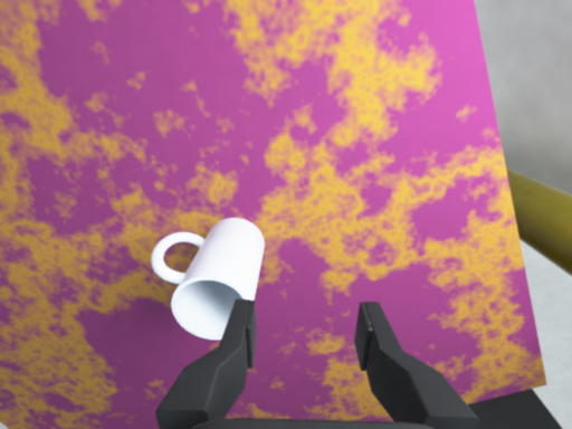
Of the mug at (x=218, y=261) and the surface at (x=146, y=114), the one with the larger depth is the surface at (x=146, y=114).
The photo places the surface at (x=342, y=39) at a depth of 10.5 inches.
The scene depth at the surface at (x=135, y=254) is 14.4 inches.
